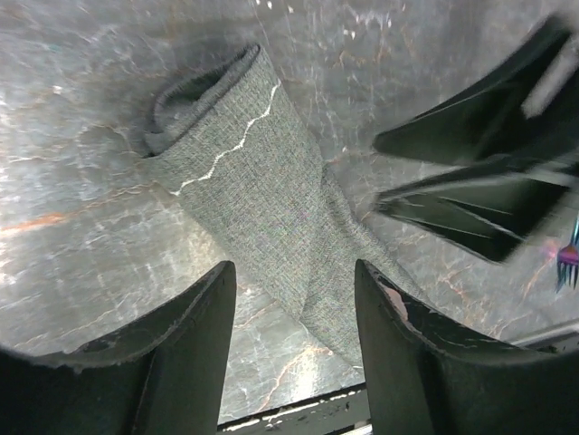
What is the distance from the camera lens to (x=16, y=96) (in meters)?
0.183

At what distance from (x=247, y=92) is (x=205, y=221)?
7.3 cm

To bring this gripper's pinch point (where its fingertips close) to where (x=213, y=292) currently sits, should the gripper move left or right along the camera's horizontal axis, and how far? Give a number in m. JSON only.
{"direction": "left", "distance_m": 0.022}

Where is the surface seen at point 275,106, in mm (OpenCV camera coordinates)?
(-7, -58, 206)

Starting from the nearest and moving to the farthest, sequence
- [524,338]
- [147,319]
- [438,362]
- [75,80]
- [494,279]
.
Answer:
[438,362] → [147,319] → [75,80] → [494,279] → [524,338]

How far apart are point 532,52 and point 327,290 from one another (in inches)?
7.43

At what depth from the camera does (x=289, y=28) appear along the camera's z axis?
233 millimetres

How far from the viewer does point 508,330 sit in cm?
46.5

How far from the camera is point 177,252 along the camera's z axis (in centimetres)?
24.1

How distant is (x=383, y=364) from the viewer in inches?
3.81

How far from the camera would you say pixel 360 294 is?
5.08 inches

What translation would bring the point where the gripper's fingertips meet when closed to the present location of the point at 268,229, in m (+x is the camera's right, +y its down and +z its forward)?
(-0.014, -0.012, 0.085)

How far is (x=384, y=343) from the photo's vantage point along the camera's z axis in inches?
3.73

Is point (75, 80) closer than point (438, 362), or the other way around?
point (438, 362)

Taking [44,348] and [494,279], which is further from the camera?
[494,279]

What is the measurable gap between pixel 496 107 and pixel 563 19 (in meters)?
0.051

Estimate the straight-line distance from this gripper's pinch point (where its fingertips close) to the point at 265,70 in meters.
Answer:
0.104

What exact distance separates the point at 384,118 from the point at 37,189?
0.222 m

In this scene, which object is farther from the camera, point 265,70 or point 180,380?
point 265,70

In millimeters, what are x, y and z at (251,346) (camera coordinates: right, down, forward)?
(-28, 95, 289)

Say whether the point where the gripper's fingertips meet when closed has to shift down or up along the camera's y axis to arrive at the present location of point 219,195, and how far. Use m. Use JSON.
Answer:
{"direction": "up", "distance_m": 0.031}

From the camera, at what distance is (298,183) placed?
235 millimetres

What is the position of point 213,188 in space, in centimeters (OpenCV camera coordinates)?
(-4.0, -1.5, 20.5)

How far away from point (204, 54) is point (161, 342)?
0.182 metres

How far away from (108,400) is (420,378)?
0.049m

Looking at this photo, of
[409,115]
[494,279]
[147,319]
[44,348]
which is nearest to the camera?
[147,319]

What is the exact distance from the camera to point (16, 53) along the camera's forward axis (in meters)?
0.178
